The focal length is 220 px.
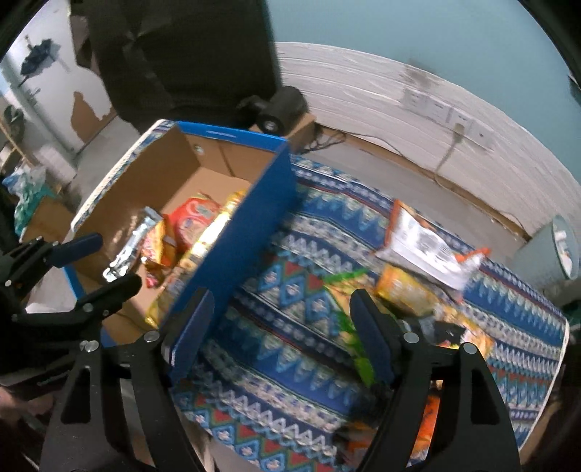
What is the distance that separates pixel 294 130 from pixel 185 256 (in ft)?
2.365

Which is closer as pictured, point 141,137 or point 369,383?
point 369,383

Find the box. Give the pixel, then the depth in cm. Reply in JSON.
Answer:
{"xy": [240, 254], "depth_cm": 24.6}

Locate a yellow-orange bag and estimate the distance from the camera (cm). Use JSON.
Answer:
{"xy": [407, 294], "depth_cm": 22.5}

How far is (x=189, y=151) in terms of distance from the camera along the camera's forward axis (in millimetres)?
372

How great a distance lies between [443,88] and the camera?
431 millimetres

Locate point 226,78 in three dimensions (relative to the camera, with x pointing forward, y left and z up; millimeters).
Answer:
(597, 184, 519)

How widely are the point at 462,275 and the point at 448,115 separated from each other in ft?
2.055

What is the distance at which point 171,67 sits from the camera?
42.9 centimetres

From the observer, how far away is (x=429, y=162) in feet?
2.295

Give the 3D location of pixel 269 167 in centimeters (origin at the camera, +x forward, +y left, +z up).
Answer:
(22.6, 1.3, 7.1)

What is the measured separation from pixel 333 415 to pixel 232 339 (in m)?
0.157

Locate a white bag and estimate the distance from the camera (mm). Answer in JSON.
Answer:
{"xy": [421, 247], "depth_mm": 215}

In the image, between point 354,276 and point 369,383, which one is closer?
point 369,383

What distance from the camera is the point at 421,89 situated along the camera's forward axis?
19.34 inches

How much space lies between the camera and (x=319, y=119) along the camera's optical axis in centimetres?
87.8

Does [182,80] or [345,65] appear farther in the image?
[345,65]

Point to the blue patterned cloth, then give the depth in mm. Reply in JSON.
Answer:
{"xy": [291, 341], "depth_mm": 238}

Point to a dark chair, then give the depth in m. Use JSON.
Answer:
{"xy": [182, 55], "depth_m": 0.422}

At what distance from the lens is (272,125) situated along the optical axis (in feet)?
2.449

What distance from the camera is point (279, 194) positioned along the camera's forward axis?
0.278 m

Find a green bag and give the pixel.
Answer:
[349,320]

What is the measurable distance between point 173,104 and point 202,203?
1.444ft
